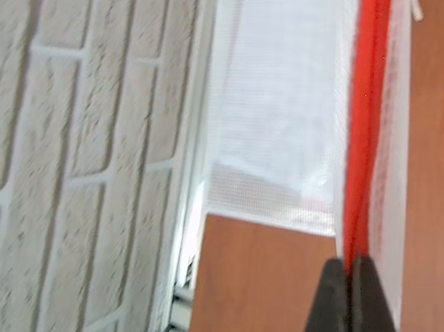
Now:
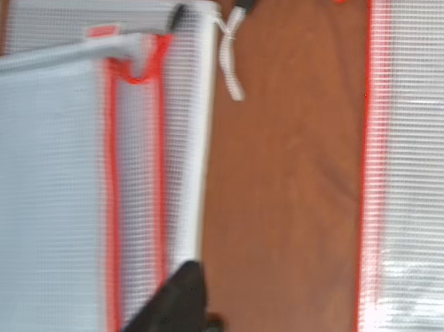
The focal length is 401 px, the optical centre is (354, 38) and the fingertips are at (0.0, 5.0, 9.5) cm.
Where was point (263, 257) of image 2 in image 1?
[425, 138]
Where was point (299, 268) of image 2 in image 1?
out of view
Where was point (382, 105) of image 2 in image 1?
out of view
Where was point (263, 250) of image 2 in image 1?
[426, 133]
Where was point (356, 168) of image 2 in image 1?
out of view
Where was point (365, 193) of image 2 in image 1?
out of view
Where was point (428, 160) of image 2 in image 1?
out of view
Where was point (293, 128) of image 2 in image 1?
out of view
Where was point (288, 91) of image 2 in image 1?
out of view
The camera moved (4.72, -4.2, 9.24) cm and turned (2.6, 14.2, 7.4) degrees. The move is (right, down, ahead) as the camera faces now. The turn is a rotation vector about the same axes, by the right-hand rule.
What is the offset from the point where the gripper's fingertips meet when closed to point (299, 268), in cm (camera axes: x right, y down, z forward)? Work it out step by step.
Same point in image 1: out of view, so can't triangulate
Depth by eye ~ 26.8 cm
Right of the camera ~ -3.6 cm
Down from the camera ~ 14.4 cm
Offset = (right, down, depth) - fingertips = (-3.6, 14.4, 26.8) - (0.0, 5.0, 9.5) = (-3.6, 9.4, 17.3) cm
Between the fingers? no
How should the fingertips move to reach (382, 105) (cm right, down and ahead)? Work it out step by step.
Same point in image 1: out of view, so can't triangulate
Depth by eye ~ 27.3 cm
Right of the camera ~ 1.9 cm
Down from the camera ~ 4.3 cm
Offset = (right, down, depth) - fingertips = (1.9, 4.3, 27.3) - (0.0, 5.0, 9.5) = (1.9, -0.7, 17.8) cm
Between the fingers? no
